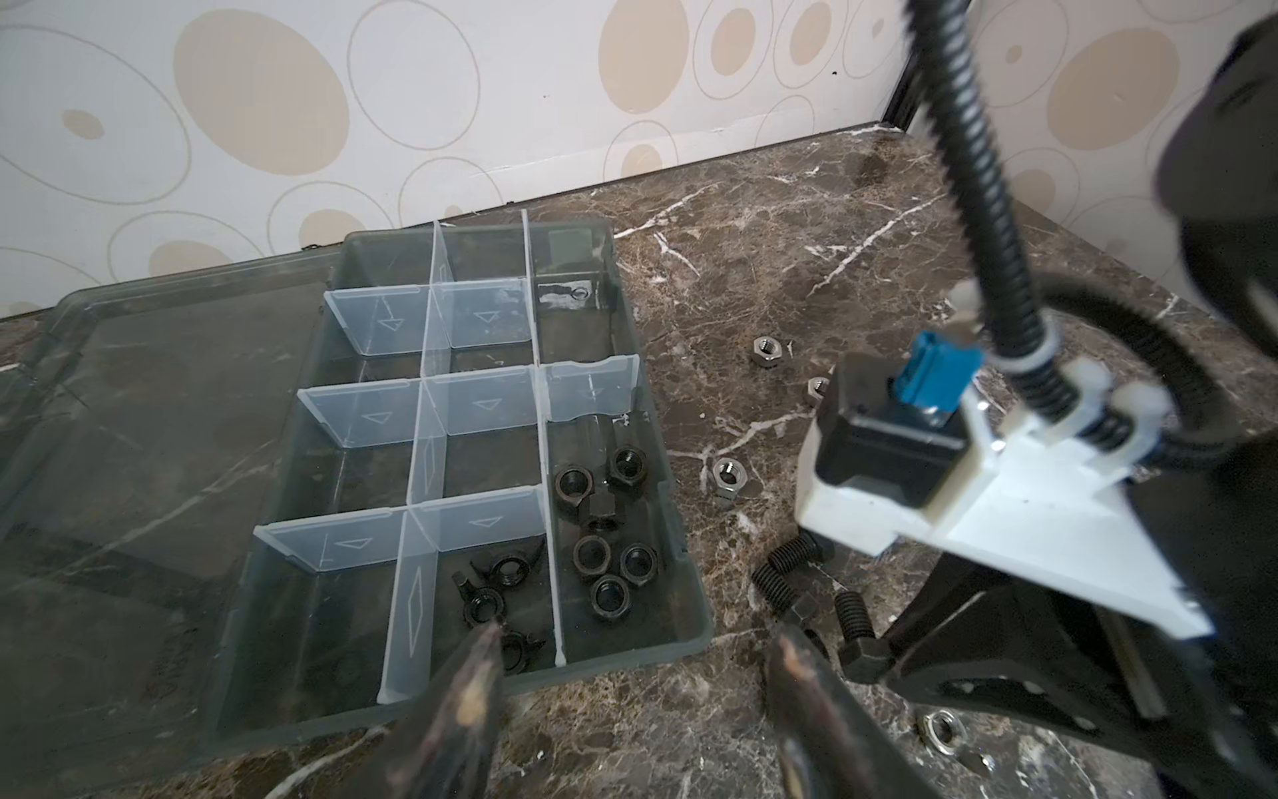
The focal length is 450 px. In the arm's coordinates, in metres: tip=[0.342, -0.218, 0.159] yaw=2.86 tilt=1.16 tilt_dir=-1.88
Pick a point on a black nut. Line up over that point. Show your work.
Black nut: pixel (610, 592)
Going straight down, the gripper lands at: (615, 726)
Error right in the picture ≈ -0.004 m
Error up in the picture ≈ 0.055 m
Picture right, in the arm's axes = (cos(yaw), sin(yaw)) = (cos(2.86), sin(2.86)) = (-0.961, 0.278)
Picture up, in the arm's axes = (-sin(yaw), cos(yaw)) = (-0.278, -0.961)
Move = error right × picture right + error up × picture up = -0.004 × (-0.961, 0.278) + 0.055 × (-0.278, -0.961) = (-0.011, -0.054) m
New position = tip + move = (0.342, -0.218) + (-0.011, -0.054) = (0.331, -0.272) m
Length of the move = √((-0.011)² + (-0.054)²) = 0.055 m
Lined up already (within 0.02 m)? 0.055 ≥ 0.02, so no
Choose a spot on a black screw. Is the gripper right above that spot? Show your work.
Black screw: pixel (774, 589)
Going straight down, the gripper lands at: (615, 726)
Error right in the picture ≈ 0.084 m
Error up in the picture ≈ 0.056 m
Picture right, in the arm's axes = (cos(yaw), sin(yaw)) = (cos(2.86), sin(2.86)) = (-0.961, 0.278)
Picture up, in the arm's axes = (-sin(yaw), cos(yaw)) = (-0.278, -0.961)
Move = error right × picture right + error up × picture up = 0.084 × (-0.961, 0.278) + 0.056 × (-0.278, -0.961) = (-0.096, -0.030) m
New position = tip + move = (0.342, -0.218) + (-0.096, -0.030) = (0.246, -0.248) m
Length of the move = √((-0.096)² + (-0.030)²) = 0.101 m
Lined up (within 0.02 m)? 0.101 ≥ 0.02, so no
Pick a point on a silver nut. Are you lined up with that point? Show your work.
Silver nut: pixel (765, 353)
Going straight down, the gripper lands at: (615, 726)
Error right in the picture ≈ 0.113 m
Error up in the picture ≈ 0.228 m
Picture right, in the arm's axes = (cos(yaw), sin(yaw)) = (cos(2.86), sin(2.86)) = (-0.961, 0.278)
Picture up, in the arm's axes = (-sin(yaw), cos(yaw)) = (-0.278, -0.961)
Move = error right × picture right + error up × picture up = 0.113 × (-0.961, 0.278) + 0.228 × (-0.278, -0.961) = (-0.172, -0.188) m
New position = tip + move = (0.342, -0.218) + (-0.172, -0.188) = (0.170, -0.406) m
Length of the move = √((-0.172)² + (-0.188)²) = 0.255 m
Lined up (within 0.02 m)? 0.255 ≥ 0.02, so no
